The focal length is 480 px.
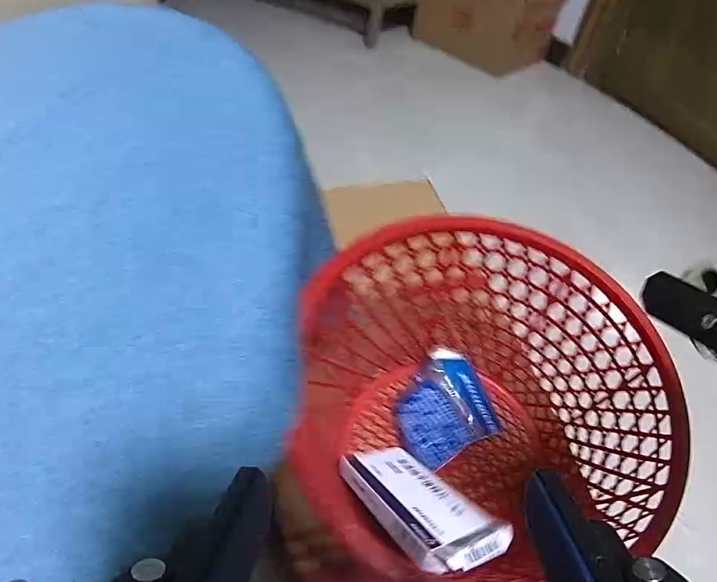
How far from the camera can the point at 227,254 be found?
20.8 cm

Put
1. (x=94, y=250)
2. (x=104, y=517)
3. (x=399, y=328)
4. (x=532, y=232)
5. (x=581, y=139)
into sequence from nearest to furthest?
(x=104, y=517) < (x=94, y=250) < (x=532, y=232) < (x=399, y=328) < (x=581, y=139)

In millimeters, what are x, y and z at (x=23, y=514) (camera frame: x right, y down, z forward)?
(-124, 74, 128)

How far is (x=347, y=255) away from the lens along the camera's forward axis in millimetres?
271

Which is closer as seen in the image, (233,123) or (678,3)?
(233,123)

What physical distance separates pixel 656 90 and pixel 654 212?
0.786 metres

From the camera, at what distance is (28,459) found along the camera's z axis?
141 mm

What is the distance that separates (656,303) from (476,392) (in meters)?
0.220

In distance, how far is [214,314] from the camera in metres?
0.188

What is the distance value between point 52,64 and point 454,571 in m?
0.504

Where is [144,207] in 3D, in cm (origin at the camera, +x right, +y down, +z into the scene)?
(-10.7, -4.4, 22.3)

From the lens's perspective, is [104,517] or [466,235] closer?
[104,517]

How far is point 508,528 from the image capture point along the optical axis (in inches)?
9.21

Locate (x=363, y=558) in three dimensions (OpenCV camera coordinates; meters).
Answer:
(0.001, 0.112, 0.181)

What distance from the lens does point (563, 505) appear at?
85 millimetres

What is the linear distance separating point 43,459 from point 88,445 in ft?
0.068

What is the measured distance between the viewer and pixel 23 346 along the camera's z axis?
6.69 inches

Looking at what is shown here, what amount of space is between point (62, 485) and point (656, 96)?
2.284 meters

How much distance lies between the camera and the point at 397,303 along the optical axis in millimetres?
340

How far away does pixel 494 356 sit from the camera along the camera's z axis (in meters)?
0.374

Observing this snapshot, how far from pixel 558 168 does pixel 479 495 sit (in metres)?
1.311

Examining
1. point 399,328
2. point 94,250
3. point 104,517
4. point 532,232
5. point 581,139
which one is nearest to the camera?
point 104,517

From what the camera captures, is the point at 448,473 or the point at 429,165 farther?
the point at 429,165
